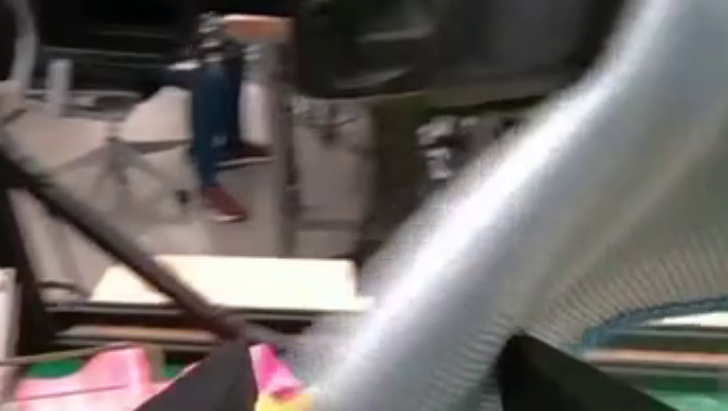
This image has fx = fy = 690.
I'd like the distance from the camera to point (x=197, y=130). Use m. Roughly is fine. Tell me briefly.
The depth of point (x=197, y=130) is 2.63 m.
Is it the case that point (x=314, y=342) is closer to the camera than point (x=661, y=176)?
no
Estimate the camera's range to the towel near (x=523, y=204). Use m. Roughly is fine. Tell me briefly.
The towel near (x=523, y=204) is at a depth of 0.10 m.
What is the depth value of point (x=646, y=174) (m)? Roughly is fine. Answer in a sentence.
In this image, the depth of point (x=646, y=174) is roughly 0.10 m.
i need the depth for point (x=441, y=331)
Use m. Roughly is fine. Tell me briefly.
Point (x=441, y=331) sits 0.10 m from the camera.
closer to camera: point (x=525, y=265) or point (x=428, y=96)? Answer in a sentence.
In this photo, of point (x=525, y=265) and point (x=428, y=96), the one closer to the camera is point (x=525, y=265).
